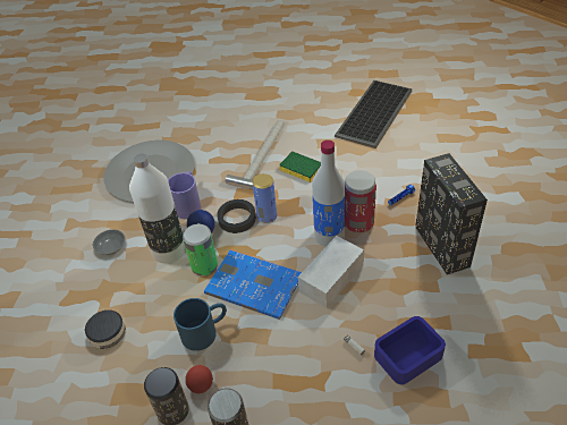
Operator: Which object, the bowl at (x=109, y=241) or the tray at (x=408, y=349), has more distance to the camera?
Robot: bowl
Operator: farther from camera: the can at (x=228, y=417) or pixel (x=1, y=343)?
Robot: pixel (x=1, y=343)
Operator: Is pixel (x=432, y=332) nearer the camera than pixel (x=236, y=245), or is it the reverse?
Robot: pixel (x=432, y=332)
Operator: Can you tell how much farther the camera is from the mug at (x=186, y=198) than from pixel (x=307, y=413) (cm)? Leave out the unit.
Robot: 34
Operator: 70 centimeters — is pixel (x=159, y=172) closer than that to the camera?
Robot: no
